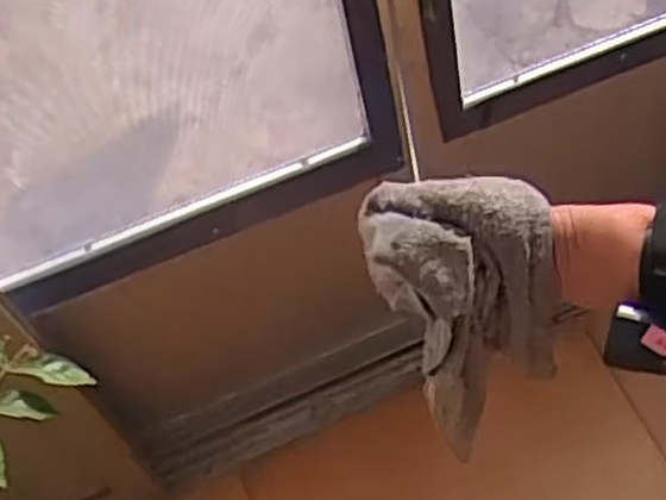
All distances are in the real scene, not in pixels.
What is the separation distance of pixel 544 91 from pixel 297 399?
1.960ft

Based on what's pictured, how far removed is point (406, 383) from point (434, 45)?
0.58m

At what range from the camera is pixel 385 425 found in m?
1.42

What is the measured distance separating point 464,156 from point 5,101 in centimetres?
148.2

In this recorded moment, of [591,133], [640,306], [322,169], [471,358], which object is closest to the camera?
[640,306]

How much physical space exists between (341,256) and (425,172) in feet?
0.54

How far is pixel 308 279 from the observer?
1285 mm

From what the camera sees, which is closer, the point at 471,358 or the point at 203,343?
the point at 471,358

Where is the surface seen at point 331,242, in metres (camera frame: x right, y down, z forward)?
(0.000, -0.010, 1.237)

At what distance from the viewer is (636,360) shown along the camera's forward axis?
51.8cm

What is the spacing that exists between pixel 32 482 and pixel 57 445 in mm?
72

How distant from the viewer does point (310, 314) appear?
133.9cm

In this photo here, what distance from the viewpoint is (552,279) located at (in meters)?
0.56

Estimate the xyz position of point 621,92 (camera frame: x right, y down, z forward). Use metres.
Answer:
(0.389, -0.214, 1.224)

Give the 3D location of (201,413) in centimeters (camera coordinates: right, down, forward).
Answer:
(-19.0, 24.1, 139.4)

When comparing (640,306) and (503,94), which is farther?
(503,94)

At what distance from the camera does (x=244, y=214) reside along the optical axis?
114.9cm

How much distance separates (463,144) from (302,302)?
325mm

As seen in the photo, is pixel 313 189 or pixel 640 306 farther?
pixel 313 189

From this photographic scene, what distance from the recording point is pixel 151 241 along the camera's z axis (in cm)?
114.0

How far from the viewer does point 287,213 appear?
1.17m

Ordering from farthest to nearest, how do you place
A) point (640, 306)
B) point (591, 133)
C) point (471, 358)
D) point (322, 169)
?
1. point (591, 133)
2. point (322, 169)
3. point (471, 358)
4. point (640, 306)

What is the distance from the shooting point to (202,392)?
4.507 ft
